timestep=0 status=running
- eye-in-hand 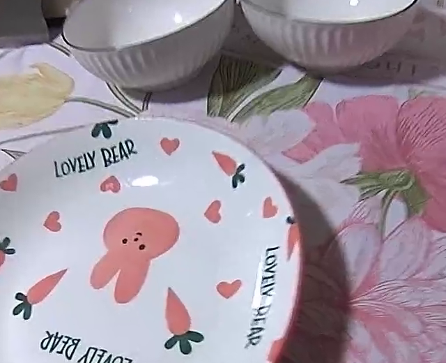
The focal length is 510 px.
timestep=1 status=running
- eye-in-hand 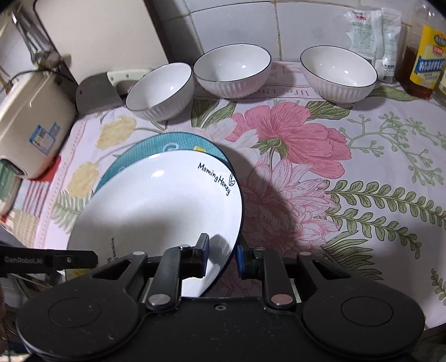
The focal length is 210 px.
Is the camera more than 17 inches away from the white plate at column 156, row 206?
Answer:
no
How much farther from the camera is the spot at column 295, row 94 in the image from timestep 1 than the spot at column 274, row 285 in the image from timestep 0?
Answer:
2.6 inches
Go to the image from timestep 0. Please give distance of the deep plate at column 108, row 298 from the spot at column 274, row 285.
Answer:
3.3 inches
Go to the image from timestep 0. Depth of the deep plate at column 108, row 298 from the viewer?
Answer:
9.6 inches
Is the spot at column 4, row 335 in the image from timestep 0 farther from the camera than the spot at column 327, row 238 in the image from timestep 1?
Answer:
yes
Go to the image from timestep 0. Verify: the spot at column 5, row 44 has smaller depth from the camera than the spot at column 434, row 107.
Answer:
no
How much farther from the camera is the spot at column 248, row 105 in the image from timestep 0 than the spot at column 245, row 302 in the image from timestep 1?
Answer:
10.7 inches
